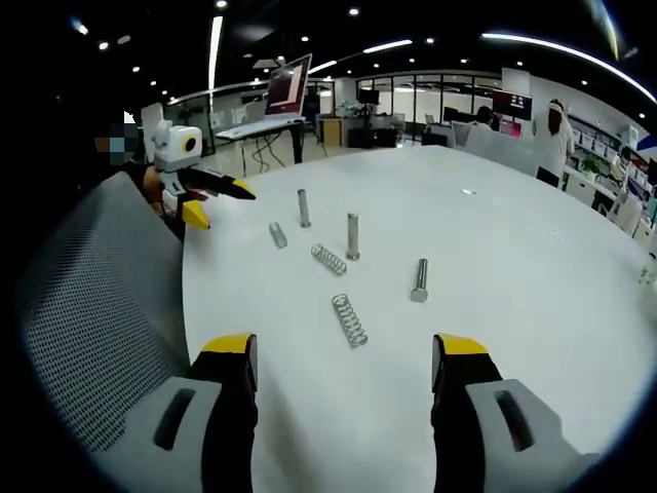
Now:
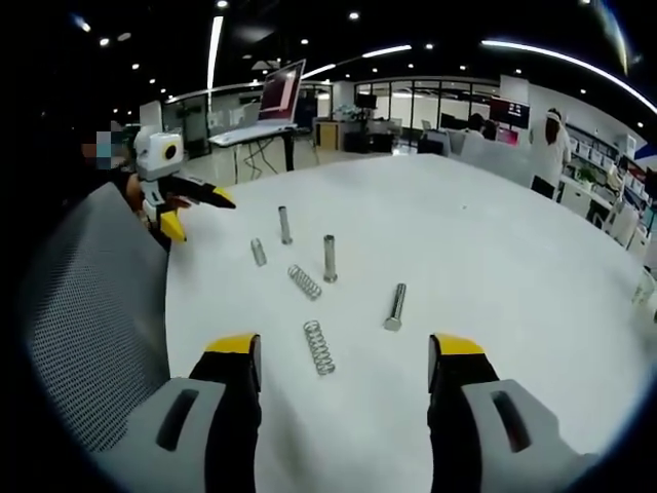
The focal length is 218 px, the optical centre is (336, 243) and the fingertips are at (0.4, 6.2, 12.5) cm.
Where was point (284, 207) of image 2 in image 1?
[304, 191]
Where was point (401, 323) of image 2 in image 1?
[427, 293]
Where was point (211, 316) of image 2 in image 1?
[234, 299]
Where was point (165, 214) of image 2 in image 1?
[188, 202]
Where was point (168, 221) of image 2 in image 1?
[191, 209]
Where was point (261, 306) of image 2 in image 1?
[284, 286]
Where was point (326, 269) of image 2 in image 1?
[349, 247]
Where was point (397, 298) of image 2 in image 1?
[420, 271]
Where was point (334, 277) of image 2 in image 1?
[356, 255]
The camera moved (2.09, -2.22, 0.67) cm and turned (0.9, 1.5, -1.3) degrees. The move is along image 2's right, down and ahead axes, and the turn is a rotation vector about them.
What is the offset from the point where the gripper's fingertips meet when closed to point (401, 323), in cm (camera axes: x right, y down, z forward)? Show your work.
In image 1: (427, 293)
Lens distortion: too large to triangulate
Depth by eye ≈ 21.0 cm
Right of the camera ≈ 6.8 cm
Down from the camera ≈ 8.3 cm
Offset = (right, down, depth) - fingertips = (6.8, 8.3, 21.0) - (0.4, 6.2, 12.5) = (6.4, 2.1, 8.5) cm
If I closed now, would that point be between the fingertips? no
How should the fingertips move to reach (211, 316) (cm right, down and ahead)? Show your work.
In image 1: (234, 299)
Lens distortion: too large to triangulate
Depth by eye ≈ 21.3 cm
Right of the camera ≈ -14.5 cm
Down from the camera ≈ 8.5 cm
Offset = (right, down, depth) - fingertips = (-14.5, 8.5, 21.3) - (0.4, 6.2, 12.5) = (-14.9, 2.3, 8.8) cm
If I closed now, would that point be between the fingertips? no
